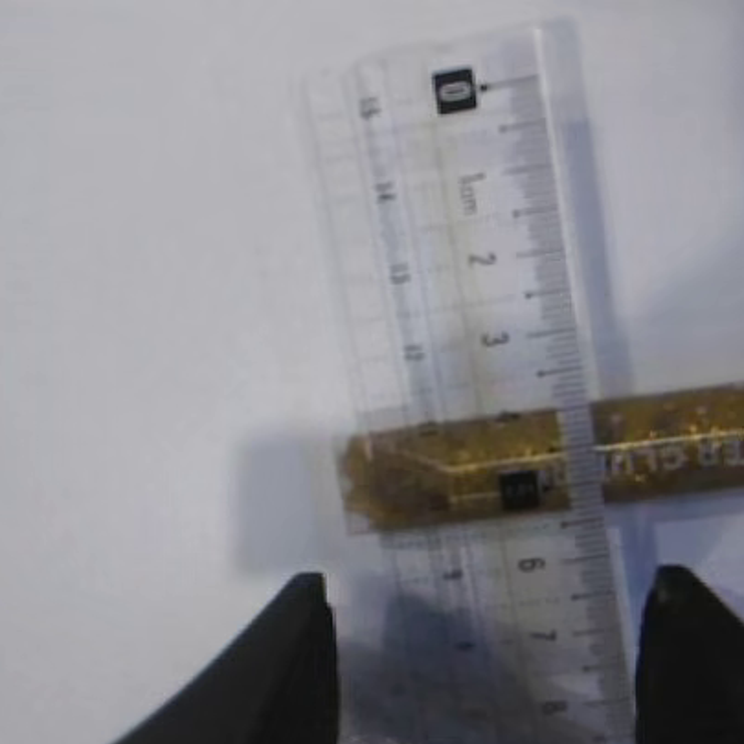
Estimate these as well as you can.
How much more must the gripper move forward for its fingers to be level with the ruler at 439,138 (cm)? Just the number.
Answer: 1.7
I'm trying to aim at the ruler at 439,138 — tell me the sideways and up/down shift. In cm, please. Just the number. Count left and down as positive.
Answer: +0.5, -5.7
